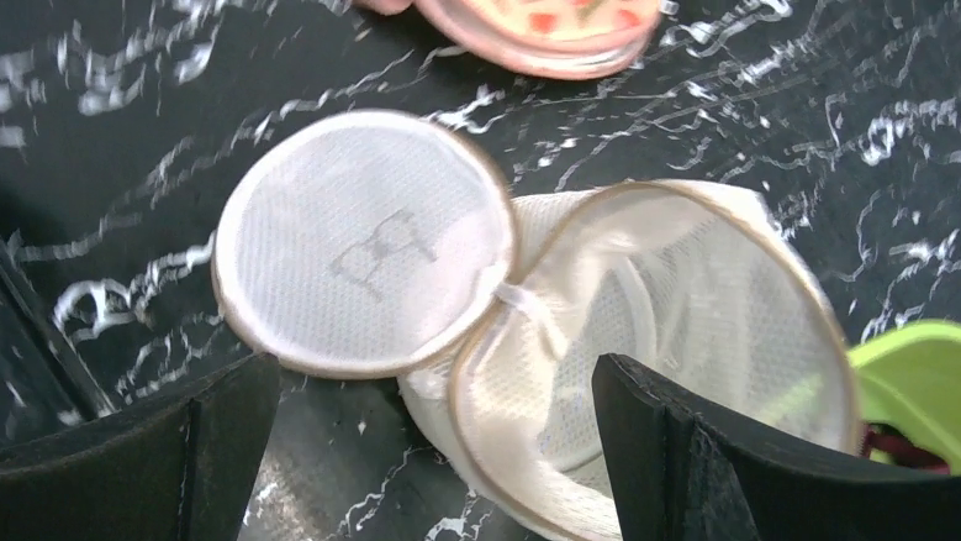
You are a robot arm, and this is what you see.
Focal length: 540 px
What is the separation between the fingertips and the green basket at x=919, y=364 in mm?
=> Approx. 322 millimeters
